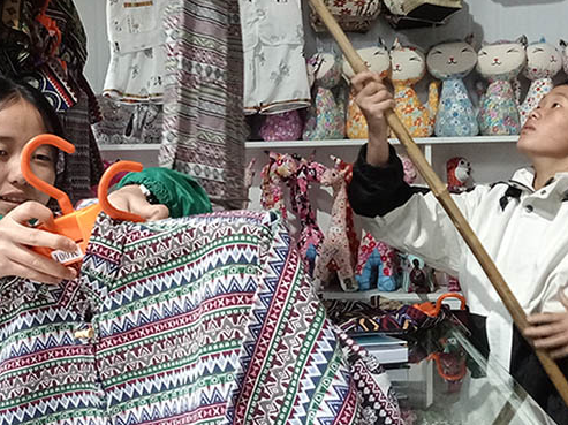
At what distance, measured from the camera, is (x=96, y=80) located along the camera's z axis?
3604mm

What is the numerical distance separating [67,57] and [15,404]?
1.57 meters

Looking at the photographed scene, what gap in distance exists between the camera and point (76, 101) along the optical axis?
2219mm

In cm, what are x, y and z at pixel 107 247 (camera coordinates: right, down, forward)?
(-22, 4, 93)

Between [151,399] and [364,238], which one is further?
[364,238]

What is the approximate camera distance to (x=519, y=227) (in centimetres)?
211

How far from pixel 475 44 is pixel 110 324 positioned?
262cm

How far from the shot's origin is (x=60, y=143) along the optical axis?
1004 millimetres

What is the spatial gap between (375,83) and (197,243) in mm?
1049

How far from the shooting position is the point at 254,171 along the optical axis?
3.32 metres

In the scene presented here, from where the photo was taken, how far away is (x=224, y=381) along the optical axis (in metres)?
0.90

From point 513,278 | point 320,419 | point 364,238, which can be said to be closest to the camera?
point 320,419

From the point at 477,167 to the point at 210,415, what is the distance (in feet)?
8.64

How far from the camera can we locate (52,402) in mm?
982

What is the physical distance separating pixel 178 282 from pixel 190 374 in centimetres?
11

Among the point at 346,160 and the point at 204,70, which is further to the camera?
the point at 346,160

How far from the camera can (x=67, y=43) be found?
2344 mm

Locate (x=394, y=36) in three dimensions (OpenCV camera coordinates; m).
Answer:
(0.46, -0.75, 3.33)

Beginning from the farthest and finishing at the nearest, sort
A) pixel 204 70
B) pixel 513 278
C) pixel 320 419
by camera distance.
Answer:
pixel 513 278, pixel 204 70, pixel 320 419

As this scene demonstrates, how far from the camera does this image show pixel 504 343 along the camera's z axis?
206 centimetres

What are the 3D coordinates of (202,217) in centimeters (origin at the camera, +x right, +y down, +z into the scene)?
(-10, 1, 97)

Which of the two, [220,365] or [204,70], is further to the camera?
[204,70]

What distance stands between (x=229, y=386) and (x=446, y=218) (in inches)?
57.1
